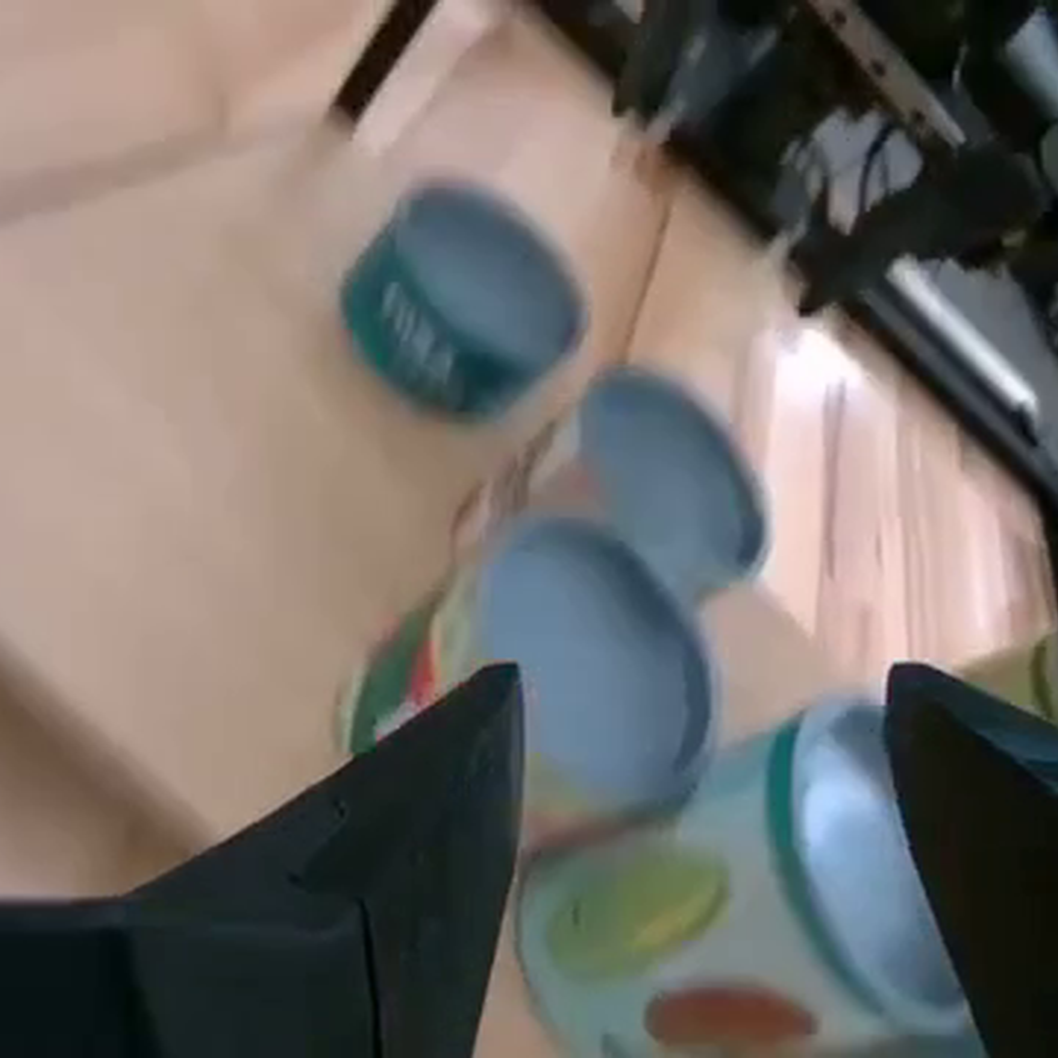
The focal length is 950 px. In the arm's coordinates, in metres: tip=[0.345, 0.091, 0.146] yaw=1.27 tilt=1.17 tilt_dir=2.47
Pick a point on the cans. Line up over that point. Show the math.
Cans: at (589, 653)
Spot straight below the gripper: (276, 924)
Gap right in the image ≈ 0.024 m
Gap up in the image ≈ 0.041 m
Image right, in the arm's axes = (cos(yaw), sin(yaw)) = (cos(1.27), sin(1.27)) = (0.296, 0.955)
Image up, in the arm's axes = (-sin(yaw), cos(yaw)) = (-0.955, 0.296)
Move = gap right × image right + gap up × image up = 0.024 × (0.296, 0.955) + 0.041 × (-0.955, 0.296) = (-0.032, 0.035) m
New position = tip + move = (0.345, 0.091) + (-0.032, 0.035) = (0.313, 0.126) m
Distance to move = √((-0.032)² + 0.035²) = 0.047 m
Lined up already (within 0.02 m)? 0.047 ≥ 0.02, so no
